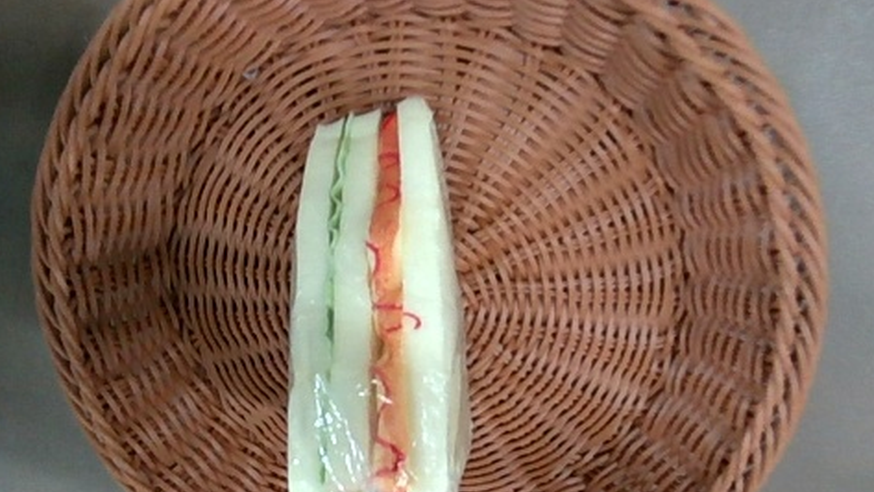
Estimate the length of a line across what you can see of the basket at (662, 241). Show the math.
Real span ≈ 28.6 cm
Edge pixels: (60, 375), (802, 137)
Span in pixels = sqrt((802 - 60)^2 + (375 - 137)^2) = 779 px
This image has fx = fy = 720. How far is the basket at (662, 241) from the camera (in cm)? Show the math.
Distance = focal length * real span / span in pixels = 720 * 28.6 / 779 = 26.4 cm
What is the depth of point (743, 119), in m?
0.220
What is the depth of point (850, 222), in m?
0.285
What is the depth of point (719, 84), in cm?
21.8
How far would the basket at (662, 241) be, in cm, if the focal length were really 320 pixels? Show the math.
Distance = focal length * real span / span in pixels = 320 * 28.6 / 779 = 11.7 cm
